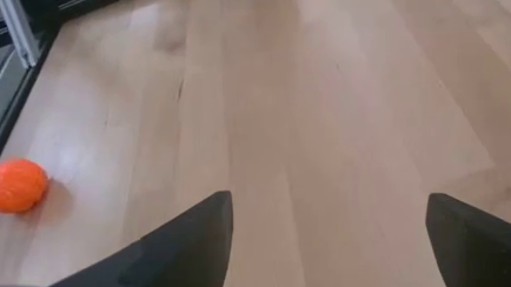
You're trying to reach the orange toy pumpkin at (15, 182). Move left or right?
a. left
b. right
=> a
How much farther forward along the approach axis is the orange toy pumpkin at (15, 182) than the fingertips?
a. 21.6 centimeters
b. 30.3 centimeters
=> a
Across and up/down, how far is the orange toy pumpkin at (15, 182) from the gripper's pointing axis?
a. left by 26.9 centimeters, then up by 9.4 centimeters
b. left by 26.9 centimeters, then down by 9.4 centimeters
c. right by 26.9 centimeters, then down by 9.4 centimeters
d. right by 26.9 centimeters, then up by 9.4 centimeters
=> b
